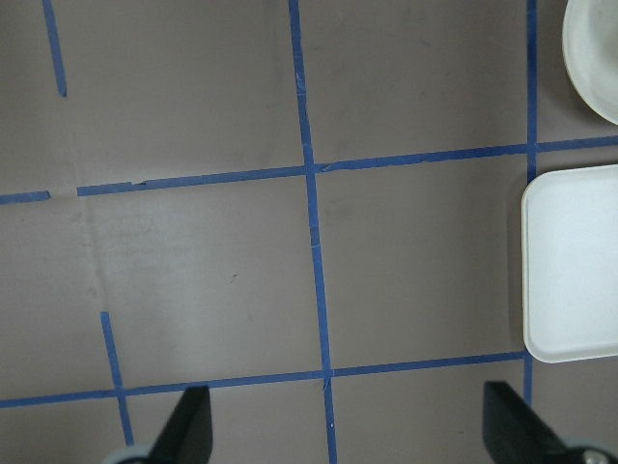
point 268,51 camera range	45.3 centimetres
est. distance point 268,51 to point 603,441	60.7 centimetres
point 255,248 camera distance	49.6 centimetres
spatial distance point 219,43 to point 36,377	43.3 centimetres
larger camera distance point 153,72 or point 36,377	point 36,377
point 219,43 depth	45.1 centimetres
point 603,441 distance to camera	55.2 centimetres
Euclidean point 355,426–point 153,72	46.0 centimetres
